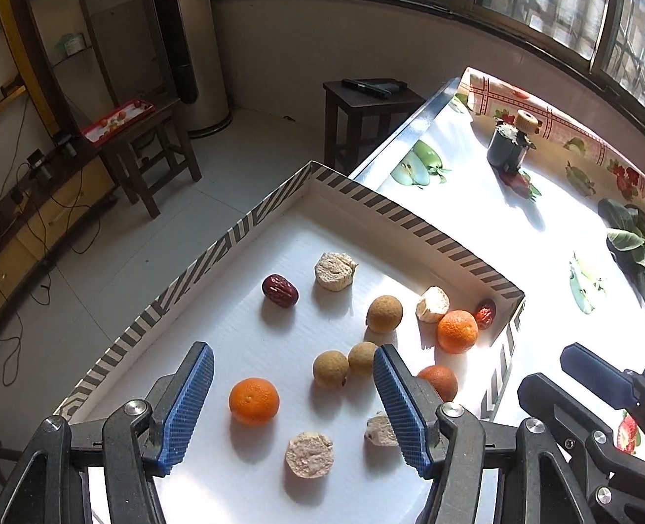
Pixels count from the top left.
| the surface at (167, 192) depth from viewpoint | 137.7 cm |
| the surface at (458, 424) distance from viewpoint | 6.8 cm |
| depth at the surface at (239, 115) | 181.8 cm |
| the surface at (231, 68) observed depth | 158.2 cm |
